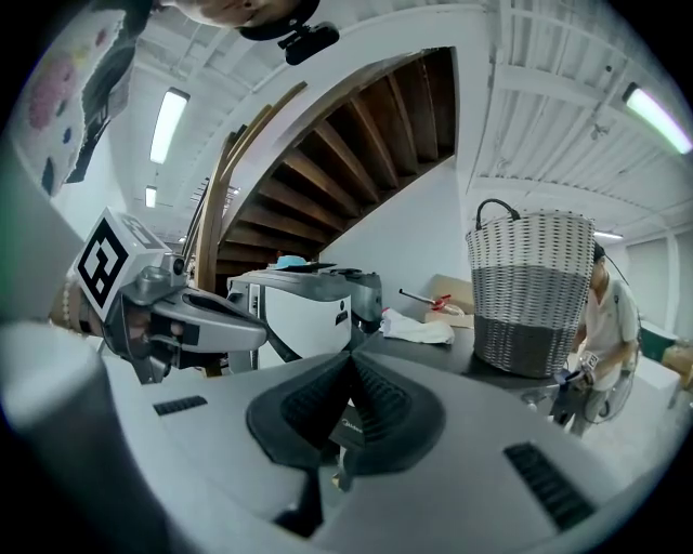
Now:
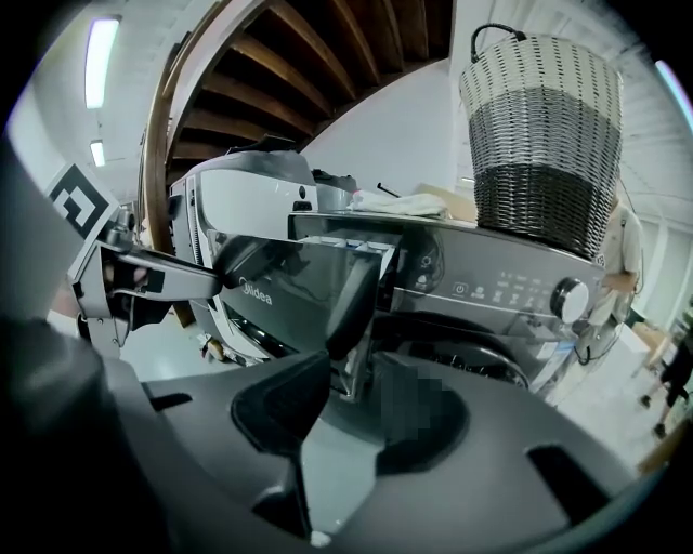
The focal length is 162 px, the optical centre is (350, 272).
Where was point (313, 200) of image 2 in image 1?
[348, 308]
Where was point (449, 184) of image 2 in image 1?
[461, 273]
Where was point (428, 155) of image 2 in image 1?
[441, 248]
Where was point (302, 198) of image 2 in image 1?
[342, 310]
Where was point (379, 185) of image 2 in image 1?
[401, 291]
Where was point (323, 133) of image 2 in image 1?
[351, 229]
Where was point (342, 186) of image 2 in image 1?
[368, 284]
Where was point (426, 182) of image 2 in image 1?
[440, 273]
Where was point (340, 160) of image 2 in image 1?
[365, 253]
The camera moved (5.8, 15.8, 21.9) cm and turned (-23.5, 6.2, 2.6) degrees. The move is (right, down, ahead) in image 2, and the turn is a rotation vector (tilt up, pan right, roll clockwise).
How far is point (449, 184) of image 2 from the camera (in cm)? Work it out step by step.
Match in image 1: (461, 273)
Lens distortion: too large to triangulate
Estimated depth ≈ 127.6 cm
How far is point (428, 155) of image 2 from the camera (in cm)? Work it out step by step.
Match in image 1: (441, 248)
Lens distortion: too large to triangulate
Estimated depth ≈ 122.3 cm
